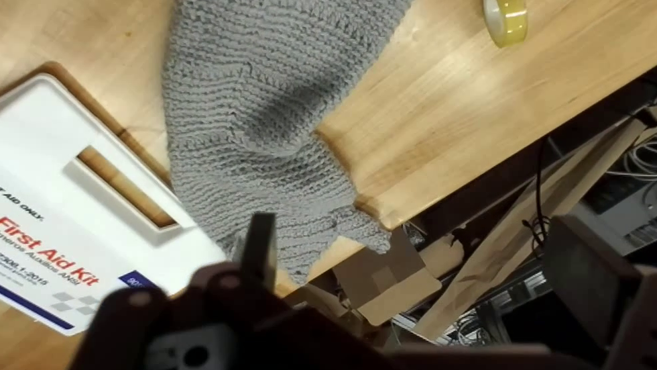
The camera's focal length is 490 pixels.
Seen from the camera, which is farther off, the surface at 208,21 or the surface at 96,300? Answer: the surface at 96,300
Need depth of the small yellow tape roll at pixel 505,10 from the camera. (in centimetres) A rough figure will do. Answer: 30 centimeters
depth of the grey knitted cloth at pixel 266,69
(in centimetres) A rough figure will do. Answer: 34 centimeters
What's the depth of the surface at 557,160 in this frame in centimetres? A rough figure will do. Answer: 159 centimeters
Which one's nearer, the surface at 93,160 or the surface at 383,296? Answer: the surface at 93,160
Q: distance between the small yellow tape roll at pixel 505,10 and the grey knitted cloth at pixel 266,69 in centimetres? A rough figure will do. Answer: 16 centimeters
